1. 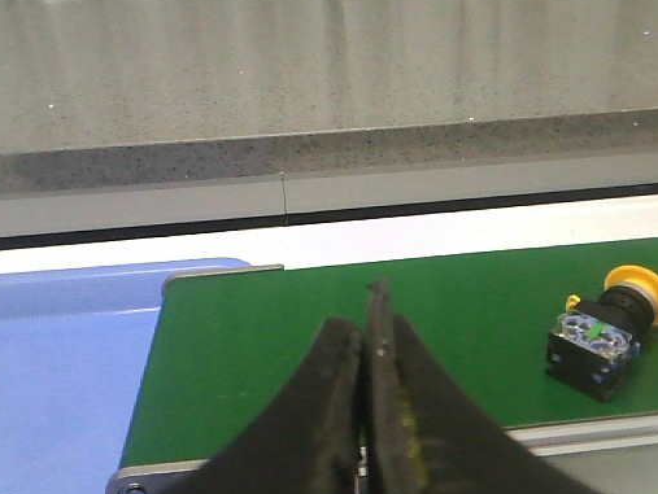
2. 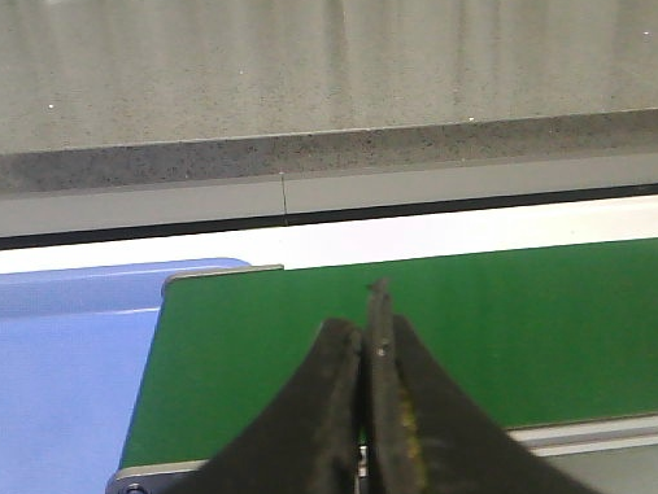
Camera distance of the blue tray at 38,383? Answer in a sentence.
The distance from the camera to the blue tray at 38,383 is 0.45 m.
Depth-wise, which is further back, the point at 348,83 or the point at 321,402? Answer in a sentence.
Of the point at 348,83 and the point at 321,402, the more distant from the viewpoint is the point at 348,83.
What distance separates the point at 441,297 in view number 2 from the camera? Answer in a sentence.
As far as I can tell, the point at 441,297 in view number 2 is 0.40 m from the camera.
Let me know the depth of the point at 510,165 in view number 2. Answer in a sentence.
Measured from the camera, the point at 510,165 in view number 2 is 0.60 m away.
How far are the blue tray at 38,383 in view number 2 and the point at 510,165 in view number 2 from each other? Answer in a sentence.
The distance from the blue tray at 38,383 in view number 2 to the point at 510,165 in view number 2 is 0.43 m.
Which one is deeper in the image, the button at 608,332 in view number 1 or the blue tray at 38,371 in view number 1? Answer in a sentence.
Out of the blue tray at 38,371 in view number 1 and the button at 608,332 in view number 1, the one further from the camera is the blue tray.
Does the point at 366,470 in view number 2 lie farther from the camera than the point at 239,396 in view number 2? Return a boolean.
false
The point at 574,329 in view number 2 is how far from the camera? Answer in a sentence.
The scene depth at the point at 574,329 in view number 2 is 0.37 m.
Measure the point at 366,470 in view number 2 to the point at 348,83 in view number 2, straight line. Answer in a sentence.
The estimated distance from the point at 348,83 in view number 2 to the point at 366,470 in view number 2 is 0.62 m.
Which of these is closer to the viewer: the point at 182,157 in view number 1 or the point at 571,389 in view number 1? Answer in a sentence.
Of the point at 182,157 in view number 1 and the point at 571,389 in view number 1, the lower depth value goes to the point at 571,389 in view number 1.
